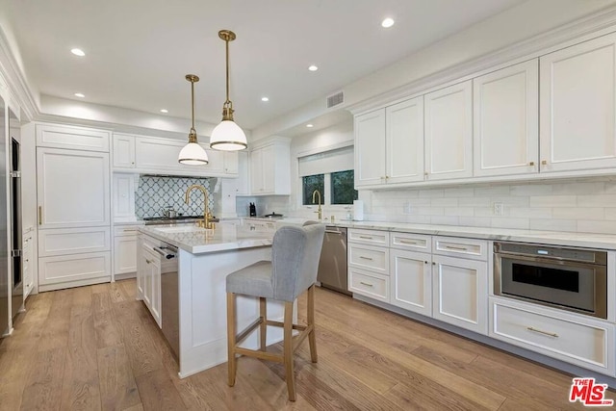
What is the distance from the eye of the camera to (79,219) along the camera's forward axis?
13.2 ft

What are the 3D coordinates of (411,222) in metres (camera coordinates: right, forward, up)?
(1.20, 3.36, -0.20)

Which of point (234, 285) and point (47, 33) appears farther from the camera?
point (47, 33)

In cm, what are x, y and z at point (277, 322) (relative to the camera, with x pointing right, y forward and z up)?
(-21, 201, -82)

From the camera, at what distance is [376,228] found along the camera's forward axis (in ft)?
9.96

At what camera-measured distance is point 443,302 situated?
2506 mm

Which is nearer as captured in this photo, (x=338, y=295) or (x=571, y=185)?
(x=571, y=185)

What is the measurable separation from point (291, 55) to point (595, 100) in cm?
245

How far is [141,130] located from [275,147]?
7.13 ft

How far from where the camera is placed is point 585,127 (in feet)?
6.46

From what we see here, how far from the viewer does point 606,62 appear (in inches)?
74.2

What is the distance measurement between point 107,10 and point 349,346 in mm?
3214

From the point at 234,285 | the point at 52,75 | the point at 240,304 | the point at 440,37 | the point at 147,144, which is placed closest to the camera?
the point at 234,285

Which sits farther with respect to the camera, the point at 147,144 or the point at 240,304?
the point at 147,144

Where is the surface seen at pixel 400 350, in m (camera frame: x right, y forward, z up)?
(0.72, 2.23, -1.12)

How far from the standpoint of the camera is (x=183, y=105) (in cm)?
432

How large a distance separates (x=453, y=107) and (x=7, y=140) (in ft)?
12.9

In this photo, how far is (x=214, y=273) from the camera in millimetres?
2010

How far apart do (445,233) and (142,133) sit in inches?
184

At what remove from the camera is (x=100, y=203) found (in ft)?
13.6

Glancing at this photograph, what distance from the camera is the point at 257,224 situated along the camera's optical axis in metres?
5.16

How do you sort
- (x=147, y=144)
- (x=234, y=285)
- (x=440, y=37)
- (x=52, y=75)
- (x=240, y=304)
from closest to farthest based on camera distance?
(x=234, y=285)
(x=240, y=304)
(x=440, y=37)
(x=52, y=75)
(x=147, y=144)

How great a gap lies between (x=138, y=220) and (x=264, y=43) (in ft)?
11.2
